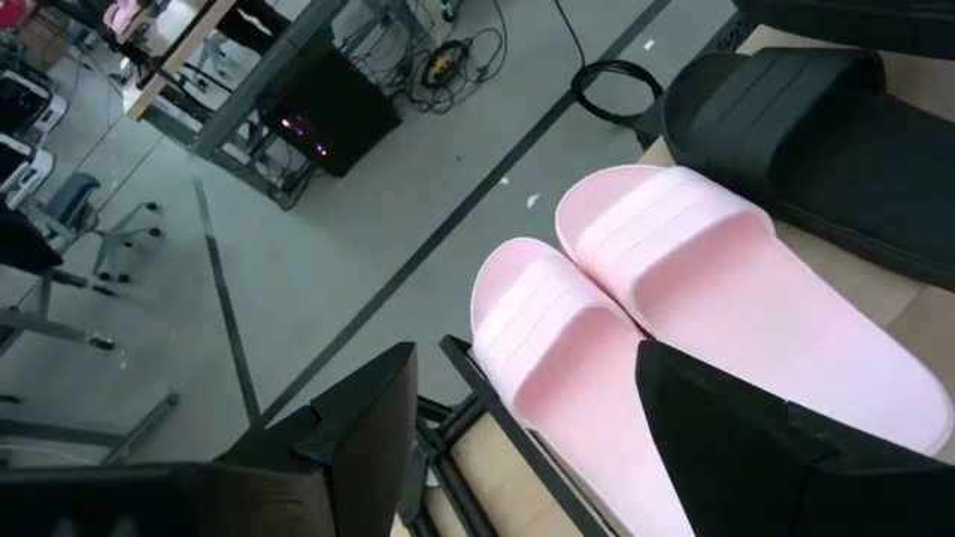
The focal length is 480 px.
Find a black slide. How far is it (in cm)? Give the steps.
Pixel: (787, 124)
Endpoints: (795, 225), (873, 52)
Size in pixels = √((873 − 795)² + (225 − 52)²) = 190 px
Actual size ≈ 10.3 cm
Distance = focal length × actual size / size in pixels = 480 × 10.3 / 190 = 26.0 cm
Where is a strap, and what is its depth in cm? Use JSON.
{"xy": [773, 90], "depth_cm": 28.6}
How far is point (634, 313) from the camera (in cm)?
28.6
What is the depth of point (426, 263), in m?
1.915
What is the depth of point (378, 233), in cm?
214.8
